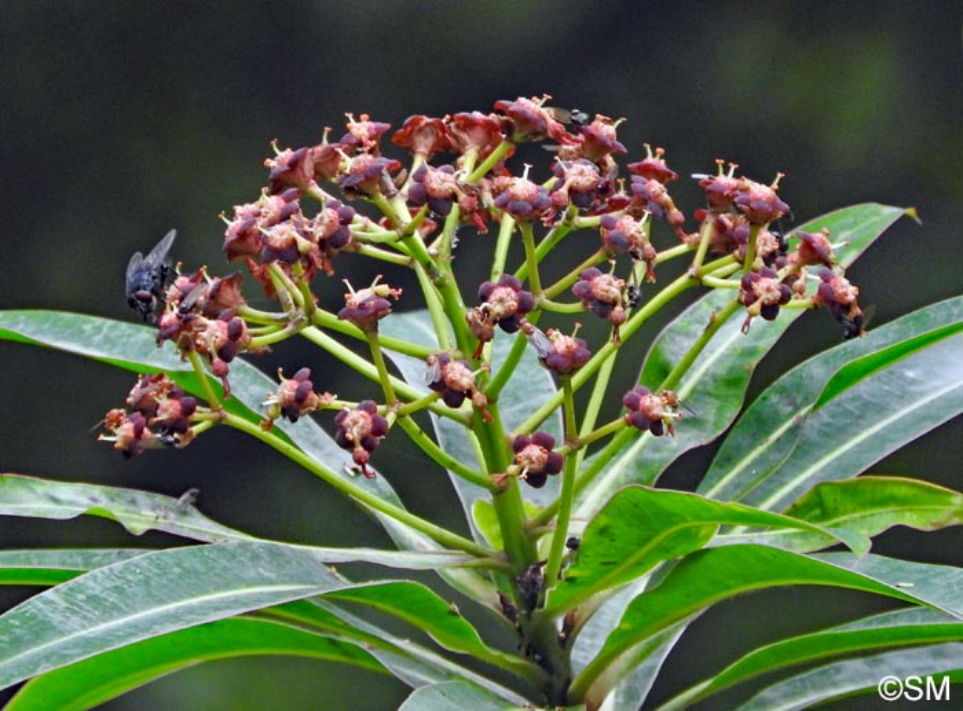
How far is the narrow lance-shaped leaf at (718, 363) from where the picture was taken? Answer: ~264 mm
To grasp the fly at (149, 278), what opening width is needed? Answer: ~5 mm
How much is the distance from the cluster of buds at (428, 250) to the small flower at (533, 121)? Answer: ~19 mm
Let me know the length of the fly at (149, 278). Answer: ~10 mm
